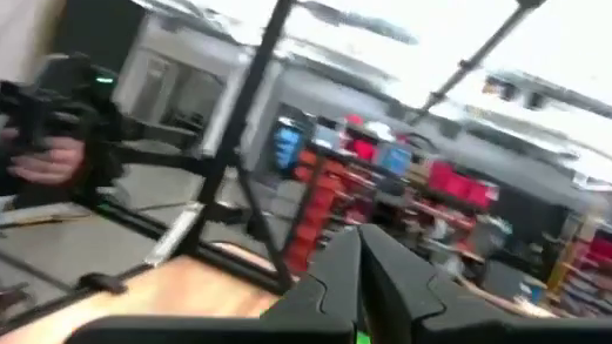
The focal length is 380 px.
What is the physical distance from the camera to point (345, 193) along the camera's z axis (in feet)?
7.768

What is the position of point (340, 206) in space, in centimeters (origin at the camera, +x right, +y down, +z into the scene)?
(21.6, 21.4, 237.9)

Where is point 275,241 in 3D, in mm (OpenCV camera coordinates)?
(-60, 137, 753)

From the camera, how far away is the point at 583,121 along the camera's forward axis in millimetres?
3619

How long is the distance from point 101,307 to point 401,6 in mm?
3523

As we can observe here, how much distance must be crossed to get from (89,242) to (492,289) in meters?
2.499

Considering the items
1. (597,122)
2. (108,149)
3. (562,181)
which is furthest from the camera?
(562,181)

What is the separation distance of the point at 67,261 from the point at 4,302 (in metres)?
2.124

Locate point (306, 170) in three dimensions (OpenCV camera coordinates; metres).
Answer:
(0.003, -0.009, 2.656)

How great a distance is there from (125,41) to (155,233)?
2561mm

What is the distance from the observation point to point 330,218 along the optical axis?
243.7 cm

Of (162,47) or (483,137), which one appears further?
(162,47)

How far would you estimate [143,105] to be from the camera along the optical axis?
502.6 centimetres

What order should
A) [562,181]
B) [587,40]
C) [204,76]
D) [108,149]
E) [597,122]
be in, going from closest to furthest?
[108,149], [587,40], [597,122], [562,181], [204,76]

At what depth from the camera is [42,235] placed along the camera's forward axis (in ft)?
7.708

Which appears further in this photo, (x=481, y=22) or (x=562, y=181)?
(x=562, y=181)

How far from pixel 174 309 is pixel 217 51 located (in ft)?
15.606

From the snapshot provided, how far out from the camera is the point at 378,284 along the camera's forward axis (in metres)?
0.079

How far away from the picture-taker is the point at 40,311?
426 mm

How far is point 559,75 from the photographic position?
3361mm

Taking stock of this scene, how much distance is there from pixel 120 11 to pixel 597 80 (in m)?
3.958

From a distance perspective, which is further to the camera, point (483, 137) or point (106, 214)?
point (483, 137)

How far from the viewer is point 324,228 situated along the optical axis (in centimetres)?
247.0
